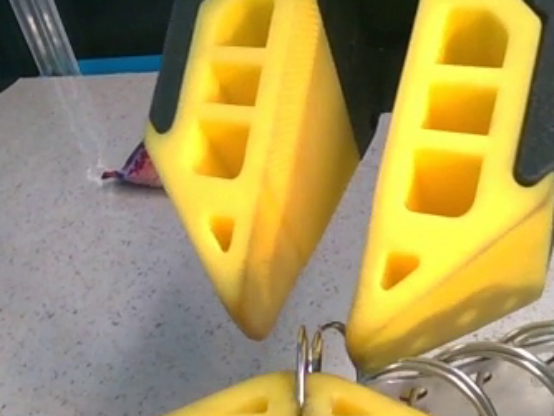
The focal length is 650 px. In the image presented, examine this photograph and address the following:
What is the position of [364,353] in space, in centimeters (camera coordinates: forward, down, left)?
(9.7, 2.2, -1.3)

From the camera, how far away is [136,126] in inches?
26.29

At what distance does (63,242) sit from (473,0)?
0.472 m

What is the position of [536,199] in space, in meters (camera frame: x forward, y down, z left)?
(0.089, -0.001, -0.036)

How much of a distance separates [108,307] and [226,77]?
359mm

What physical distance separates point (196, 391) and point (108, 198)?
242mm

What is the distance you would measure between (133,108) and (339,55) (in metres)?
0.604

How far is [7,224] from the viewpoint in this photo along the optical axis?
55.9 cm

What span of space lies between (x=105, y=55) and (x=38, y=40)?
87 millimetres

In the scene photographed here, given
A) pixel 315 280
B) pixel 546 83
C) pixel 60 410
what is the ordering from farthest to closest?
pixel 315 280 → pixel 60 410 → pixel 546 83

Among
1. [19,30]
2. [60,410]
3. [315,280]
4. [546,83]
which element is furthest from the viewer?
[19,30]

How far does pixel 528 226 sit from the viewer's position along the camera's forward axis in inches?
3.57

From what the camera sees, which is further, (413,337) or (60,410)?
(60,410)

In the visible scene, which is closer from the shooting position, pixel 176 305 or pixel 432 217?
pixel 432 217

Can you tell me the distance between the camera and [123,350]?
41.0cm

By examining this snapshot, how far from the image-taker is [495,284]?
0.098 metres

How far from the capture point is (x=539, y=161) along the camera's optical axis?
9.0 cm

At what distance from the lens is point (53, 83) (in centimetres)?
81.3

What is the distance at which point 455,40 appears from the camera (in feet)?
0.334

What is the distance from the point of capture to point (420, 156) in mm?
97

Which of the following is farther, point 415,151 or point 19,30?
point 19,30

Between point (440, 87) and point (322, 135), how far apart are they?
3.2cm

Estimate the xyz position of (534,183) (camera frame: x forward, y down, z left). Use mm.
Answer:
(89, -4, -36)
